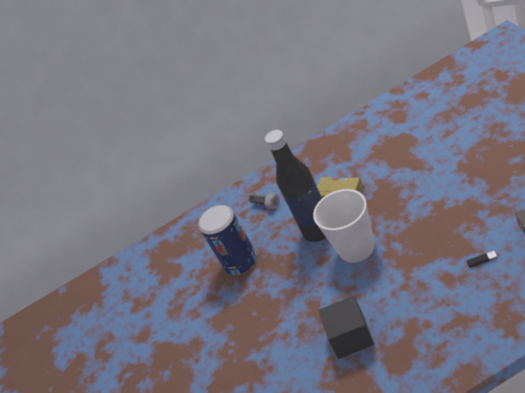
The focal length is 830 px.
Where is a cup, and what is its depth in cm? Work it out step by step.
Position in the image: (340, 214)
Edges: (328, 194), (371, 253)
Apparent size = sqrt((371 - 328)^2 + (253 - 194)^2) = 73 px
True size: about 12.3 cm
Distance from the camera = focal length * true size / apparent size = 830 * 12.3 / 73 = 139.8 cm
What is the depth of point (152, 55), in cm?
167.3
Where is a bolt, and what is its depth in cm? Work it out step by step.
Position in the image: (265, 200)
Edges: (249, 201), (279, 201)
Apparent size = 279 - 249 = 30 px
True size: about 5.8 cm
Distance from the camera = focal length * true size / apparent size = 830 * 5.8 / 30 = 160.5 cm
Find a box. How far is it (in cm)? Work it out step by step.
Position in the image: (345, 327)
Edges: (336, 303), (355, 351)
Apparent size = sqrt((355 - 336)^2 + (351 - 303)^2) = 52 px
True size: about 8.0 cm
Distance from the camera = focal length * true size / apparent size = 830 * 8.0 / 52 = 127.7 cm
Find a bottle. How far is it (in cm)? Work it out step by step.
Position in the image: (296, 186)
Edges: (281, 192), (312, 178)
Apparent size = sqrt((312 - 281)^2 + (192 - 178)^2) = 34 px
True size: about 5.8 cm
Distance from the camera = focal length * true size / apparent size = 830 * 5.8 / 34 = 141.6 cm
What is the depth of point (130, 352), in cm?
144.7
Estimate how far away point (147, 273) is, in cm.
157.5
